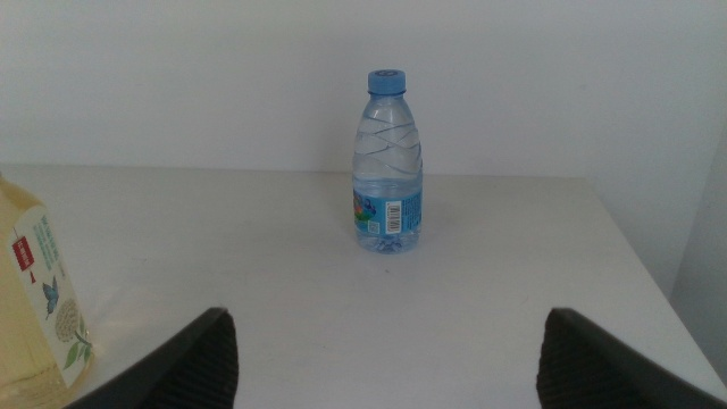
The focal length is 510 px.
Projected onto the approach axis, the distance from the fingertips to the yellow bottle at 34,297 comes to 162 millimetres.
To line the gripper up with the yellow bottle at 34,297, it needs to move 199 millimetres left.
